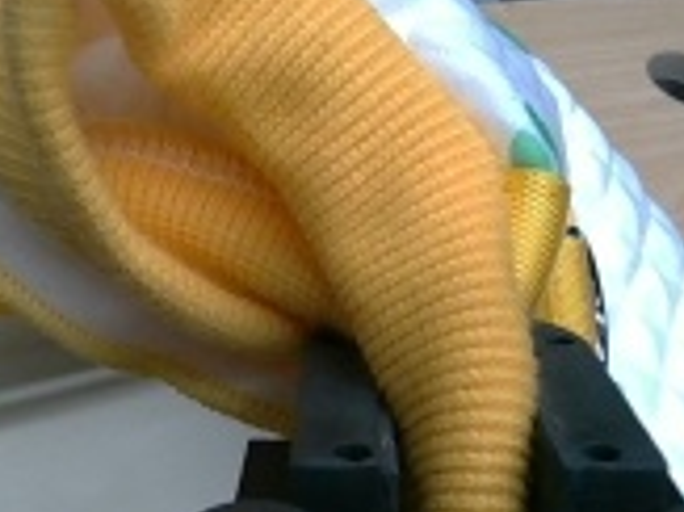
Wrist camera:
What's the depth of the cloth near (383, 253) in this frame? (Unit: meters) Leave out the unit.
0.088
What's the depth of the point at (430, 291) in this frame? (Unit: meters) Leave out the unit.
0.087
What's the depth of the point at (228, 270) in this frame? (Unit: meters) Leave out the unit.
0.099
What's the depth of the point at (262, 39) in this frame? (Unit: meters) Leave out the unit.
0.090
